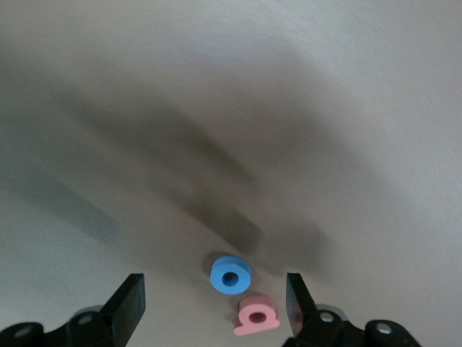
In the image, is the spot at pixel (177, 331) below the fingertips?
yes
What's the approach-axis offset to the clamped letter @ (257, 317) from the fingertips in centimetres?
2.0
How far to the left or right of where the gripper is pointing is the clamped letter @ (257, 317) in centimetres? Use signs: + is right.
2.7
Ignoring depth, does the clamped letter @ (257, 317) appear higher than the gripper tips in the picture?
no
